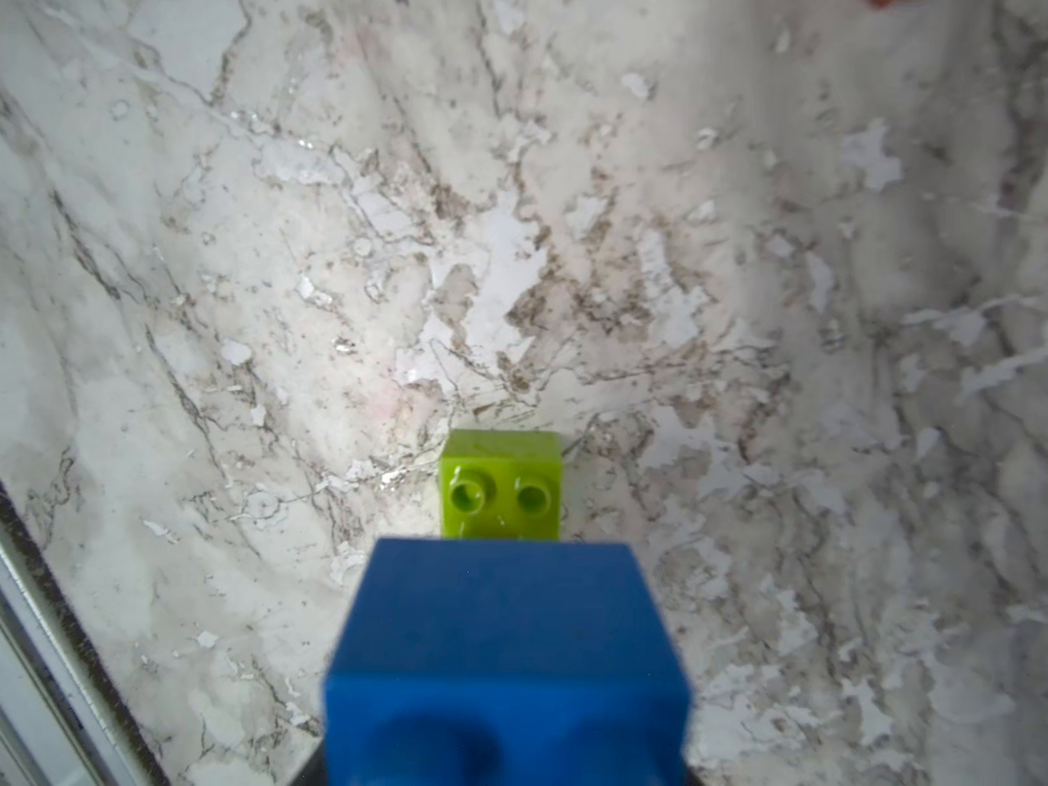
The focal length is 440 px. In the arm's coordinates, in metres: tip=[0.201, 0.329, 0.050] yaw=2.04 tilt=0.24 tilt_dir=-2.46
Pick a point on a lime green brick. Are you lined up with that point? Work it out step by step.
Lime green brick: at (501, 488)
Going straight down, the gripper lands at: (491, 530)
Error right in the picture ≈ 0.003 m
Error up in the picture ≈ 0.024 m
Picture right, in the arm's axes = (cos(yaw), sin(yaw)) = (cos(2.04), sin(2.04)) = (-0.452, 0.892)
Picture up, in the arm's axes = (-sin(yaw), cos(yaw)) = (-0.892, -0.452)
Move = error right × picture right + error up × picture up = 0.003 × (-0.452, 0.892) + 0.024 × (-0.892, -0.452) = (-0.023, -0.008) m
New position = tip + move = (0.201, 0.329) + (-0.023, -0.008) = (0.178, 0.321) m
Length of the move = √((-0.023)² + (-0.008)²) = 0.024 m
Lined up (within 0.02 m)? 0.024 ≥ 0.02, so no
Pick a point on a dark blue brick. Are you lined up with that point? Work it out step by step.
Dark blue brick: at (506, 654)
Going straight down, the gripper lands at: (491, 530)
Error right in the picture ≈ 0.005 m
Error up in the picture ≈ 0.025 m (measured in the arm's xy plane; from this camera angle, the point appears below the landing spot)
Picture right, in the arm's axes = (cos(yaw), sin(yaw)) = (cos(2.04), sin(2.04)) = (-0.452, 0.892)
Picture up, in the arm's axes = (-sin(yaw), cos(yaw)) = (-0.892, -0.452)
Move = error right × picture right + error up × picture up = 0.005 × (-0.452, 0.892) + 0.025 × (-0.892, -0.452) = (-0.025, -0.007) m
New position = tip + move = (0.201, 0.329) + (-0.025, -0.007) = (0.176, 0.322) m
Length of the move = √((-0.025)² + (-0.007)²) = 0.026 m
Lined up (within 0.02 m)? 0.026 ≥ 0.02, so no
